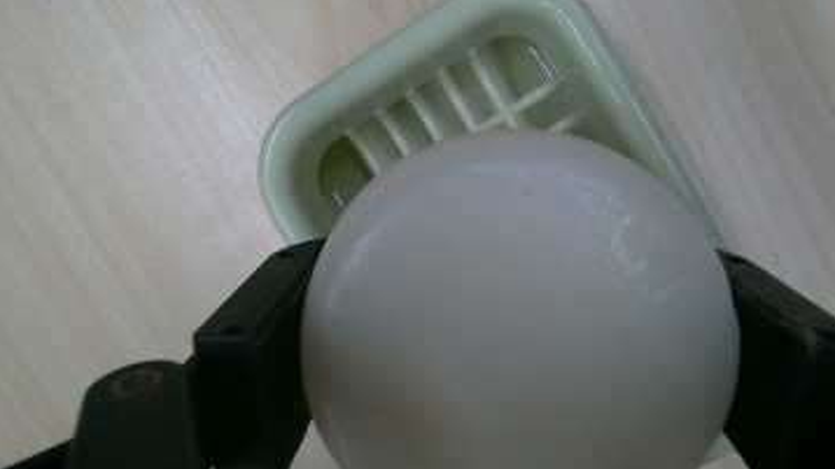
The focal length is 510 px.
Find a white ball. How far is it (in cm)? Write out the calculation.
Pixel: (518, 330)
Edges: (304, 322), (735, 322)
Apparent size = 735 - 304 = 431 px
Actual size ≈ 6.4 cm
Distance = focal length × actual size / apparent size = 510 × 6.4 / 431 = 7.6 cm
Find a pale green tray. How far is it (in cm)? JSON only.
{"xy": [502, 64], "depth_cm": 12.1}
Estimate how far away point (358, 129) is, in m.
0.122
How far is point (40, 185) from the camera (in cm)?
15.0
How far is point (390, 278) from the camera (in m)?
0.070
